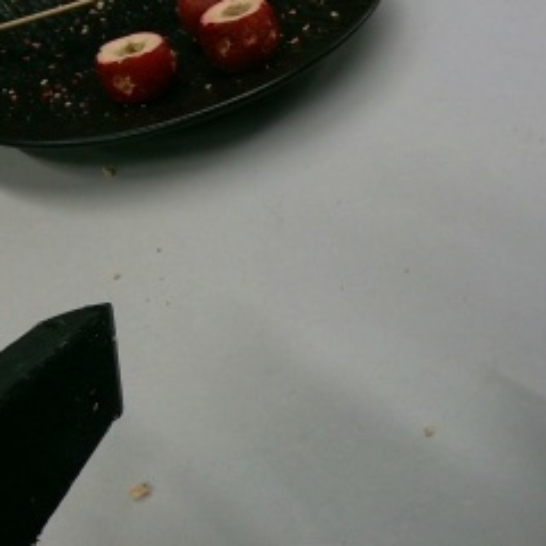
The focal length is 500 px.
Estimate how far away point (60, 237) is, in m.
0.171
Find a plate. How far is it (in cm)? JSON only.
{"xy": [14, 92], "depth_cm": 20.6}
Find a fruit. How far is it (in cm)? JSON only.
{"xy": [135, 58], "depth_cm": 17.7}
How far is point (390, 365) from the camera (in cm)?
12.6
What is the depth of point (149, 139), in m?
0.196
